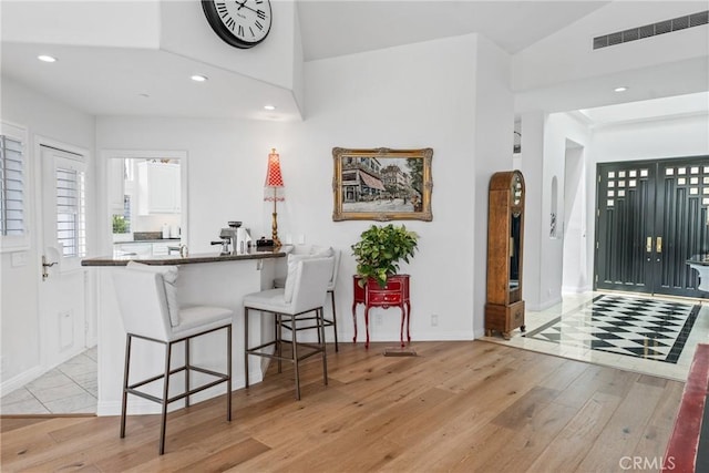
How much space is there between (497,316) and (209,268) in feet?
10.5

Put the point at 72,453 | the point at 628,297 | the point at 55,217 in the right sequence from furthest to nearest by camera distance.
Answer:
the point at 628,297 > the point at 55,217 > the point at 72,453

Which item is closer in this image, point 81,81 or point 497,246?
point 81,81

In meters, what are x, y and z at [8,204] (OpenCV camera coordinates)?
(-2.78, -0.26, 3.44)

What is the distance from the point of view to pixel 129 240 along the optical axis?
22.5 feet

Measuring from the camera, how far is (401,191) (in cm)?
474

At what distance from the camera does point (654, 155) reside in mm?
7500

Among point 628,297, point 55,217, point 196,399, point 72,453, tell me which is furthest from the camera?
point 628,297

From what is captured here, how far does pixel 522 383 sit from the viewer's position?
3.51m

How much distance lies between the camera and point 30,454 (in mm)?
2475

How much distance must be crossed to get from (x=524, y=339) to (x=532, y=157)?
2.81 m

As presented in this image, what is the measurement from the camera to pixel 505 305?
4789mm

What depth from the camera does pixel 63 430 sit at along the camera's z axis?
9.07 ft

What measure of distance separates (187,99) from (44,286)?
7.04 feet

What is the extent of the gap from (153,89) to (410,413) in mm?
3396

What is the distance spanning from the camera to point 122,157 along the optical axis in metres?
4.84

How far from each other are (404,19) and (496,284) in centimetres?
301

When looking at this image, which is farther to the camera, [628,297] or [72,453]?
[628,297]

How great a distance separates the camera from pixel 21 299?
11.8ft

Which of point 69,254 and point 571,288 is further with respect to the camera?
point 571,288

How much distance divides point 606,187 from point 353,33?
6.03m

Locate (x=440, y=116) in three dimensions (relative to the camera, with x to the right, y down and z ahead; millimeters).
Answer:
(945, -1317, 4711)

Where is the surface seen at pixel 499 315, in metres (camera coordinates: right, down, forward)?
(1.62, 0.88, 4.80)
